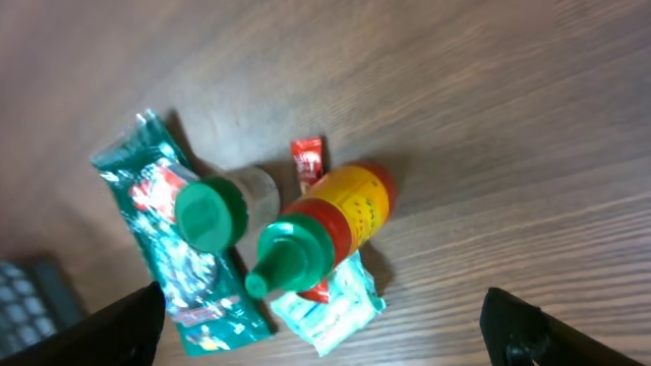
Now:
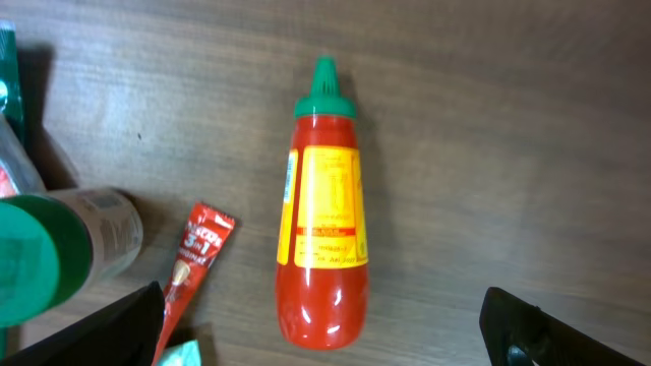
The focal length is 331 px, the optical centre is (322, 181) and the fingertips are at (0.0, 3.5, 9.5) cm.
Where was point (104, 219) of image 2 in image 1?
[241, 177]
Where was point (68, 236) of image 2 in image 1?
[228, 192]
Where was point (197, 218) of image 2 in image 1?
[297, 151]
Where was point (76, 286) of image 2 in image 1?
[244, 224]
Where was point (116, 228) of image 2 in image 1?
[251, 180]
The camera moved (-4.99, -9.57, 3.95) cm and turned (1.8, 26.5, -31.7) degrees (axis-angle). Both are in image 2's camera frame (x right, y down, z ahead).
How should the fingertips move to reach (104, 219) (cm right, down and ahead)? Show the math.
Match in image 1: (241, 177)
Lens distortion: small
Corrected for the turn = (241, 177) rotated by (-1.8, -26.5, 31.7) degrees = (69, 86)
Parallax in y = 86 − 219 = -133 px
Pixels from centre = 86 − 181 = -95 px
Depth = (focal length × move down − pixels from centre × move ahead) ÷ parallax = (331 × (-9.57) − (-95) × 3.95) ÷ (-133) = (-3167.67 − (-375.25)) ÷ (-133) = -2792.42 ÷ (-133) = 21.0 cm
Right of the camera ≈ -14.0 cm
Down from the camera ≈ 2.4 cm
From the fingertips = (right, down, depth) − fingertips = (-14.0, 2.4, 21.0) − (0.0, 3.5, 9.5) = (-14.0, -1.1, 11.5) cm
Is that point where the fingertips would close? no
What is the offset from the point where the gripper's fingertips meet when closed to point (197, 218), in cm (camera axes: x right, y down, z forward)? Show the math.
Match in image 1: (297, 151)
Lens distortion: small
Corrected for the turn = (297, 151) rotated by (-1.8, -26.5, 31.7) degrees = (155, 102)
Parallax in y = 102 − 218 = -116 px
Pixels from centre = 102 − 181 = -79 px
Depth = (focal length × move down − pixels from centre × move ahead) ÷ parallax = (331 × (-9.57) − (-79) × 3.95) ÷ (-116) = (-3167.67 − (-312.05)) ÷ (-116) = -2855.62 ÷ (-116) = 24.6 cm
Right of the camera = (x − centre x) × depth ÷ focal length = (197 − 322) × 24.6 ÷ 331 = -9.3 cm
Down from the camera = (y − centre y) × depth ÷ focal length = (218 − 181) × 24.6 ÷ 331 = 2.7 cm
From the fingertips = (right, down, depth) − fingertips = (-9.3, 2.7, 24.6) − (0.0, 3.5, 9.5) = (-9.3, -0.8, 15.1) cm
Is that point where the fingertips would close? no
